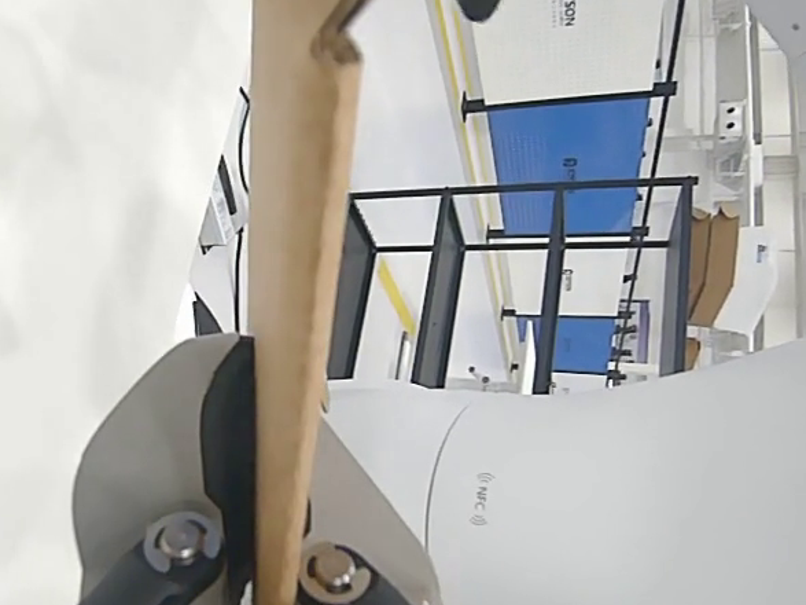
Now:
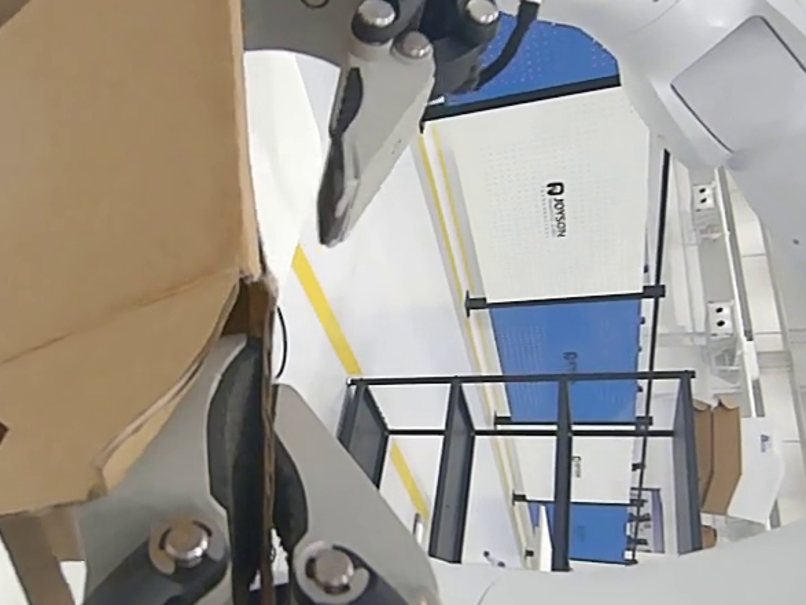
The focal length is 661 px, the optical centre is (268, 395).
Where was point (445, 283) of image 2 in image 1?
[441, 84]
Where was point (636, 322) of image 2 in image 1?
[642, 124]
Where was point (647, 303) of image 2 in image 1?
[656, 102]
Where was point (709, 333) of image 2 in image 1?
[717, 136]
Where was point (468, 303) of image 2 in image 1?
[465, 105]
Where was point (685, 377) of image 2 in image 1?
[687, 184]
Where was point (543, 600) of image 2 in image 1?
[522, 430]
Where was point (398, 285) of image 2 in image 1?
[389, 86]
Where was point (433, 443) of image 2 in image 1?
[421, 259]
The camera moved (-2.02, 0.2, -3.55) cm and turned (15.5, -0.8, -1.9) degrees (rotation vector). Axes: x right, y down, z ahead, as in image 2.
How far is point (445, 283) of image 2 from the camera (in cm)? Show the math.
In image 1: (441, 84)
Lens distortion: small
With the camera's turn undone = (441, 84) rotated by (-15.5, 0.8, 1.9) degrees = (443, 287)
Shift in y = 287 − 283 = 4 px, too small to triangulate
Depth by eye ≈ 362.2 cm
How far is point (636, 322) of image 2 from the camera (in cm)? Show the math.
In image 1: (642, 124)
Lens distortion: too large to triangulate
Depth by eye ≈ 362.9 cm
